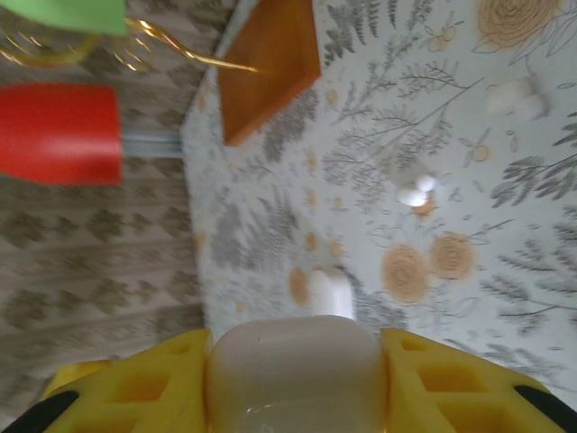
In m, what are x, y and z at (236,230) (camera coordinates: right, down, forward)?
(-0.079, 0.021, 0.514)

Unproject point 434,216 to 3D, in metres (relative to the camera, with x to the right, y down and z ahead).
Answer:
(0.092, 0.000, 0.227)

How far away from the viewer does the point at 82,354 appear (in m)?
0.62

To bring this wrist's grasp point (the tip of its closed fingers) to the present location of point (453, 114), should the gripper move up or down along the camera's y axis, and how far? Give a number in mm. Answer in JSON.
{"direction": "up", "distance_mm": 97}

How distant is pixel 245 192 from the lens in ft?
1.58

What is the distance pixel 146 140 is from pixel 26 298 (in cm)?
38.0

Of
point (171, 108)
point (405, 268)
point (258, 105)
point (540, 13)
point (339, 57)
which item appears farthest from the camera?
point (171, 108)

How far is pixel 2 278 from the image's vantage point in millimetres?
602

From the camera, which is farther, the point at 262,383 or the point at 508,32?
the point at 508,32

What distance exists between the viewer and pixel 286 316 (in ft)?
1.31

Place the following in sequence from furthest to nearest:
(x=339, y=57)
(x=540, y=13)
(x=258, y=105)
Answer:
(x=258, y=105) > (x=339, y=57) > (x=540, y=13)

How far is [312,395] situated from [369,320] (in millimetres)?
223

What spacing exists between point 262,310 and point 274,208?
0.449 feet

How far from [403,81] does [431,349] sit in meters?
0.21

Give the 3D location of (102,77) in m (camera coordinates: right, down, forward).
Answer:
(-0.315, -0.232, 0.582)

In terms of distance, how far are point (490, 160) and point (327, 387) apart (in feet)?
0.56

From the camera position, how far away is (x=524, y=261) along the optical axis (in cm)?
18.1

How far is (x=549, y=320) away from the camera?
0.17 metres

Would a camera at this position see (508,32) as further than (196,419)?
Yes

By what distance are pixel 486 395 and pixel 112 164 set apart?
0.28 meters

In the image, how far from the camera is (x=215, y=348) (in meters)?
0.08

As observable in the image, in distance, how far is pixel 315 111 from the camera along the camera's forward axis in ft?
1.09

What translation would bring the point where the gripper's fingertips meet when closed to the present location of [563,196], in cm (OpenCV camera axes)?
(12.8, -4.5, 7.2)

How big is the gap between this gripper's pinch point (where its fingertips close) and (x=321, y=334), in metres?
0.02

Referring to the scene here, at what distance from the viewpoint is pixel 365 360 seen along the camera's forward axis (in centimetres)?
7.7

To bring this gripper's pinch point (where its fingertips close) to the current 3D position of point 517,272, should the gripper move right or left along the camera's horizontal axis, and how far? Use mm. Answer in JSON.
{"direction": "right", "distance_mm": 119}

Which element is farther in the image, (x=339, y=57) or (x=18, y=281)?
(x=18, y=281)
